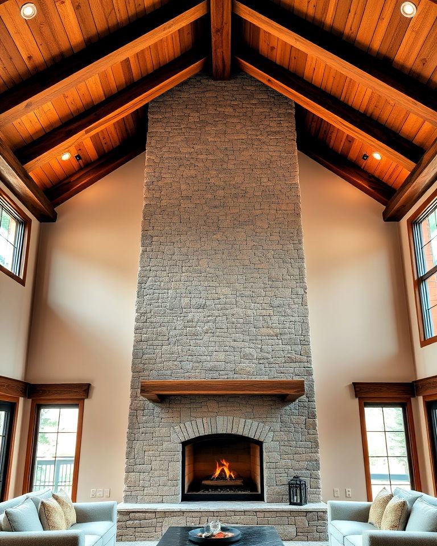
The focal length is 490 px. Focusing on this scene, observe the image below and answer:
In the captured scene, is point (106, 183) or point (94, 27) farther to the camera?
point (106, 183)

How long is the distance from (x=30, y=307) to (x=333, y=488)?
506 centimetres

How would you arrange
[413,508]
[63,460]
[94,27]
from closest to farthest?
[413,508] → [94,27] → [63,460]

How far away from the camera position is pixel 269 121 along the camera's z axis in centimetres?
774

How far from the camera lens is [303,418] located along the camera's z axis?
6.53m

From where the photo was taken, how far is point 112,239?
7.74 m

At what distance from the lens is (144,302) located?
22.5 ft

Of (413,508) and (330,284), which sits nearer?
(413,508)

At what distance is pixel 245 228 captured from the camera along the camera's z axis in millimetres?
7238

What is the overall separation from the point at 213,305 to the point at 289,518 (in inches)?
113

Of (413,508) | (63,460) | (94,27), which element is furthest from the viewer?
(63,460)

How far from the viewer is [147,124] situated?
823 cm

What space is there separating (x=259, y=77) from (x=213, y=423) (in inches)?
207

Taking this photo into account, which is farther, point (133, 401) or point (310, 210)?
point (310, 210)

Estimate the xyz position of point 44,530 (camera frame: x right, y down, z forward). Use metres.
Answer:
(-1.49, 2.21, 4.17)

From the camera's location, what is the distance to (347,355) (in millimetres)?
7164

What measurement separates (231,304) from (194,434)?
1.82 m

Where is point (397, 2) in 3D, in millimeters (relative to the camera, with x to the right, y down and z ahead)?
(1829, -2765, 4969)

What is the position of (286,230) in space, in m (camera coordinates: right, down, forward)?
(1.01, -0.64, 7.24)

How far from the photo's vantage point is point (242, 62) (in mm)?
7551

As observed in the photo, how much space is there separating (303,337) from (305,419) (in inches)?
43.1

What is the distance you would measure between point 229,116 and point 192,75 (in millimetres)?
917

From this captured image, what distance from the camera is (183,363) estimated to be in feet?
21.7
